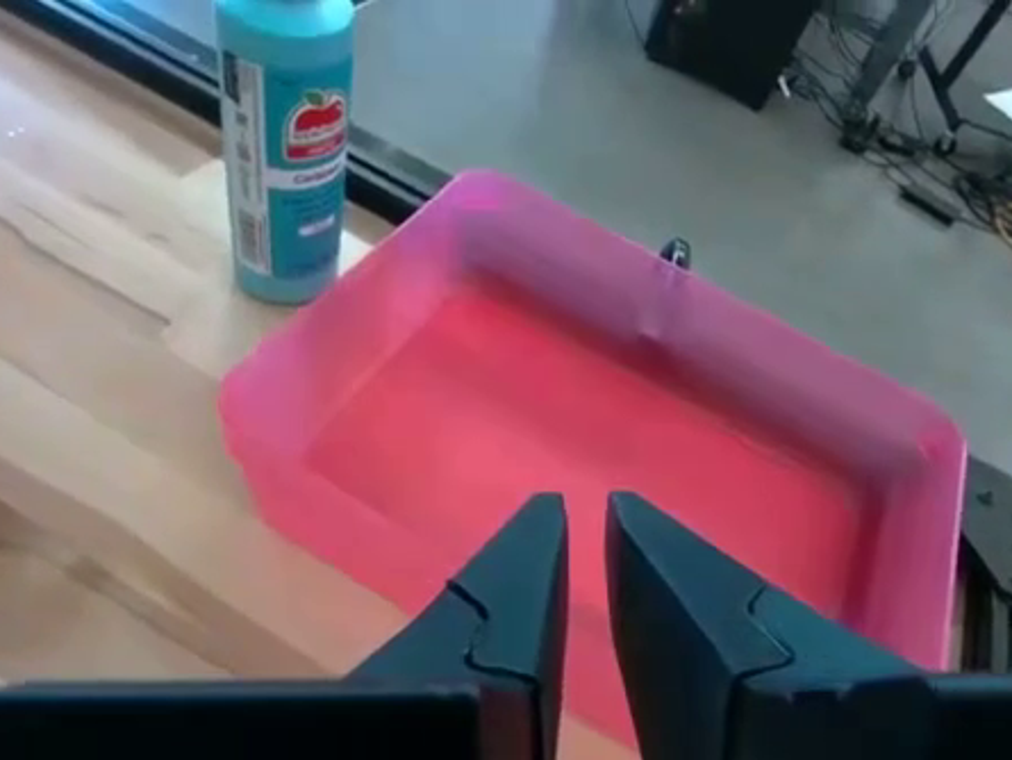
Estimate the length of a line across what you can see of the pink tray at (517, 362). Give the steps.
True span ≈ 25.2 cm
Edge pixels: (299, 314), (944, 661)
Apparent span = √((944 − 299)² + (661 − 314)²) = 732 px
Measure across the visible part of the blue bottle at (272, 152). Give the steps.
True span ≈ 4.8 cm
Edge pixels: (224, 152), (346, 152)
Apparent span = 346 − 224 = 122 px
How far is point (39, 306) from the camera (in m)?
0.320
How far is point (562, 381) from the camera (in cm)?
36.6
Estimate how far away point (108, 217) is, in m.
0.362
